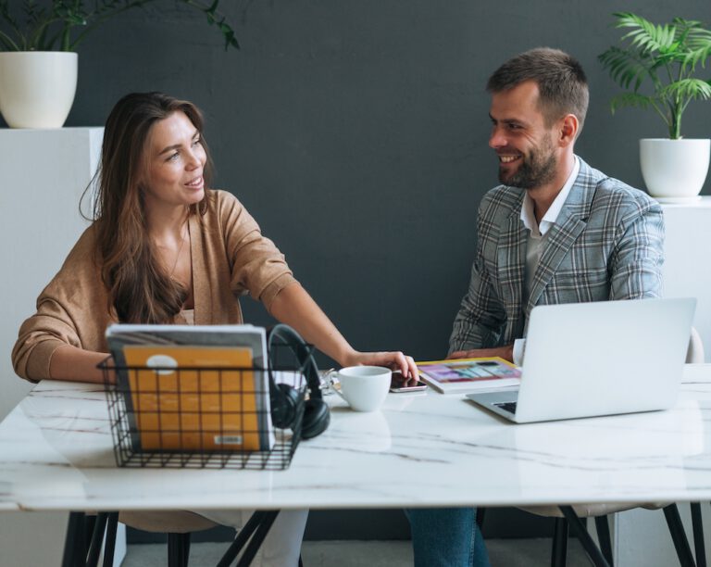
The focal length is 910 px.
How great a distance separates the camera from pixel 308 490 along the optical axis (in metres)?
1.28

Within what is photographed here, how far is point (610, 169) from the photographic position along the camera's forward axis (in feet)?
9.54

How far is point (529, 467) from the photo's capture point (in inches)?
53.7

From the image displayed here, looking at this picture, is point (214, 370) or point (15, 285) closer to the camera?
point (214, 370)

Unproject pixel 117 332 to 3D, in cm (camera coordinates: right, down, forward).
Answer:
(-35, 7, 133)

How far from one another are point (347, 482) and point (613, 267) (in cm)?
122

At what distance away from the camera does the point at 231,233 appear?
7.47 ft

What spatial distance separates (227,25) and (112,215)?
794 millimetres

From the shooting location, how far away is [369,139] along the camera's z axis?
286 centimetres

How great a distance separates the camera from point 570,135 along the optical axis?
2406 mm

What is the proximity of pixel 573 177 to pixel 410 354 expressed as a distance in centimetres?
88

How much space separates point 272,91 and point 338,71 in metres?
0.21

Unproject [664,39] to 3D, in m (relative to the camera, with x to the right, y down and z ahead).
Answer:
(0.89, -0.70, 2.61)

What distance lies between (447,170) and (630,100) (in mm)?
588

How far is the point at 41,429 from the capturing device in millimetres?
1567

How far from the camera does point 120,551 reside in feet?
9.43

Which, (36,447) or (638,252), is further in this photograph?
(638,252)

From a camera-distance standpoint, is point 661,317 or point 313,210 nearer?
point 661,317

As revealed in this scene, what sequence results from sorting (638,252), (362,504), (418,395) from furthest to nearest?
(638,252) > (418,395) > (362,504)

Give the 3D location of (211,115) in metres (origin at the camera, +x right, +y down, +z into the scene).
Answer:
(-0.45, -0.52, 2.81)

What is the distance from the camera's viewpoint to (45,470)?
1.37 metres

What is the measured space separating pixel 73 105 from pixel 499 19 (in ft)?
4.41

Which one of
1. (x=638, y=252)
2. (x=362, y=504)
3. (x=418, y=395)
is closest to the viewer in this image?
(x=362, y=504)
